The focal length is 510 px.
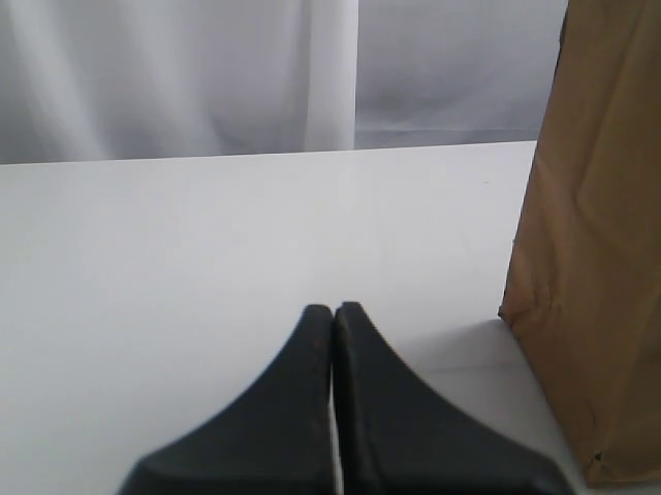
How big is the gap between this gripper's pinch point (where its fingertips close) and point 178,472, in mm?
69

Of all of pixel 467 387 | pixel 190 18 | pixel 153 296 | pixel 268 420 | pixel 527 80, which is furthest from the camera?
pixel 527 80

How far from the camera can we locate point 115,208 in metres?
0.54

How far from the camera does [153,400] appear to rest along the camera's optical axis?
332mm

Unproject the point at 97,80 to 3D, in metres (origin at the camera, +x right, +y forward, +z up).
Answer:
(-0.290, 0.643, 0.180)

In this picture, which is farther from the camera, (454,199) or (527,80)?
(527,80)

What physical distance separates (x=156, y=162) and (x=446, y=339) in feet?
1.39

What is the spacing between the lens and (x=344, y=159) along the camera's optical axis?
61.7 centimetres

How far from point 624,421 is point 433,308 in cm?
16.1

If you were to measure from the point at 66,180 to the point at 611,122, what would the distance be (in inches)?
22.26

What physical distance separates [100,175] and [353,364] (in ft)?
1.95

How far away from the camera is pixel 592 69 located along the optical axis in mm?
258

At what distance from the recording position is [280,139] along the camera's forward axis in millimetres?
705

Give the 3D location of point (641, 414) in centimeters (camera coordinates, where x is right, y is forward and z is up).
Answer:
(15.3, 25.0, -9.3)

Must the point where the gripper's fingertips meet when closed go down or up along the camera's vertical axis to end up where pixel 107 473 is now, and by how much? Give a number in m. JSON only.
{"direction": "down", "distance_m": 0.110}

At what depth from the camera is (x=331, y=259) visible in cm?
45.4

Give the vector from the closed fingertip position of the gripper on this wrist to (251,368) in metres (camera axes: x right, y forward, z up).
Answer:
(-0.055, 0.232, -0.068)

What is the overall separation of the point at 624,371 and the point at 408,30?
53.2cm

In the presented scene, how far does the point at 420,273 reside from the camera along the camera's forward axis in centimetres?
43.3

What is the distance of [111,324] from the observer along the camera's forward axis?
0.40 metres

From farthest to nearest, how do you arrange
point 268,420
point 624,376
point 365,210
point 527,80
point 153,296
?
point 527,80
point 365,210
point 153,296
point 624,376
point 268,420

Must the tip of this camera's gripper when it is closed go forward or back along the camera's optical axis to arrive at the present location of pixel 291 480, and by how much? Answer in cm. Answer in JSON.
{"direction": "back", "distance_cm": 6.9}

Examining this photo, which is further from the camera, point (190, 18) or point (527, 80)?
point (527, 80)

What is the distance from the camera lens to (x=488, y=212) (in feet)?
1.68

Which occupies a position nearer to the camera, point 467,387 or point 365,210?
point 467,387

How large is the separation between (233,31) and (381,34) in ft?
0.61

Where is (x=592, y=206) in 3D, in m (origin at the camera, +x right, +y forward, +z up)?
(0.134, 0.261, 0.009)
